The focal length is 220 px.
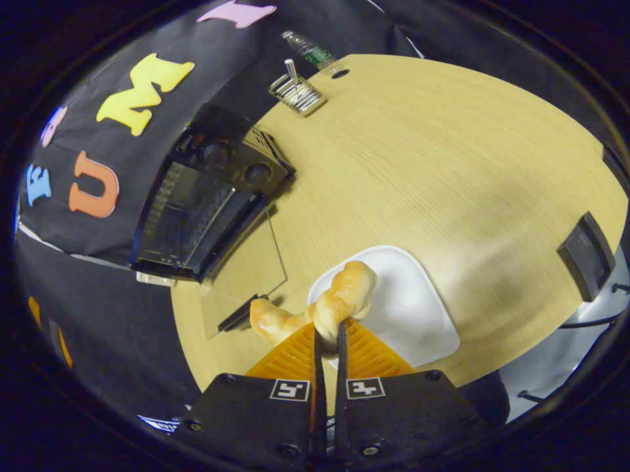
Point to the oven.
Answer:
[204,196]

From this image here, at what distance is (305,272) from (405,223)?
0.439 ft

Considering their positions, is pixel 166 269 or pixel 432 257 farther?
pixel 166 269

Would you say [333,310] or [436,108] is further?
[436,108]

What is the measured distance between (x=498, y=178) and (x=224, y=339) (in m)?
0.504

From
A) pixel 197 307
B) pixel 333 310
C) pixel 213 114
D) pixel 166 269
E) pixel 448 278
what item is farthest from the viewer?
pixel 197 307

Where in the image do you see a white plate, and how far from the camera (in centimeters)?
(411, 314), 16.0 centimeters

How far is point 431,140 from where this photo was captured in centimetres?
19.3

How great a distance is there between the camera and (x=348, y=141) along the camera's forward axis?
0.275m

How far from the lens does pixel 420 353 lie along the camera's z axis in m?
0.142

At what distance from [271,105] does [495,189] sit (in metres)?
0.740

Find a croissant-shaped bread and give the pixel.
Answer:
[325,305]

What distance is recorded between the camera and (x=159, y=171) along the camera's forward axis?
0.209m

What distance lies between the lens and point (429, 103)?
20.2 centimetres

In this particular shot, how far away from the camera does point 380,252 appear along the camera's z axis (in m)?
0.199

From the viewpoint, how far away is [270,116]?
493 mm

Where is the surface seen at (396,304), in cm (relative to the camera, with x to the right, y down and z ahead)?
(7.3, 7.1, 17.2)

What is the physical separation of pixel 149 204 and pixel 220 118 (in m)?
0.193

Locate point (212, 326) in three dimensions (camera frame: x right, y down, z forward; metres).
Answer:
(-0.222, 0.215, 0.371)

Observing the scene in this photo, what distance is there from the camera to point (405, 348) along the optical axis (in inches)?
5.99
